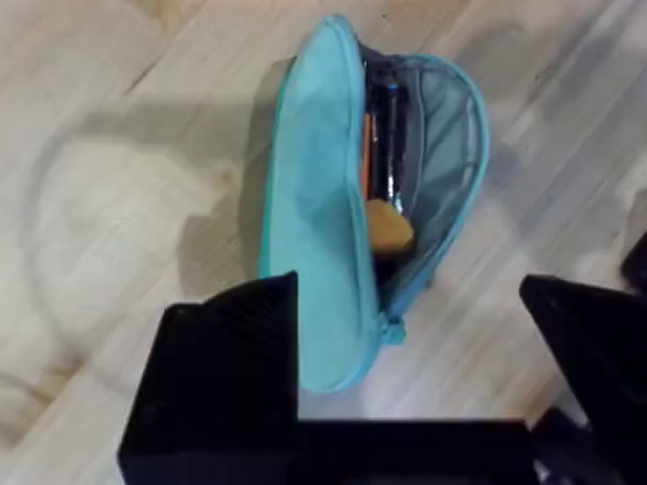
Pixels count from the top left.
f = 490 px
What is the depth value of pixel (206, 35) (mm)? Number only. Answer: 329
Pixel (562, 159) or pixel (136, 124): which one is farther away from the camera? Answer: pixel (562, 159)
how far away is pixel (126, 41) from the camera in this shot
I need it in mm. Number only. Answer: 317
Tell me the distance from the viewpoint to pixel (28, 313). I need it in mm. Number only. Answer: 318
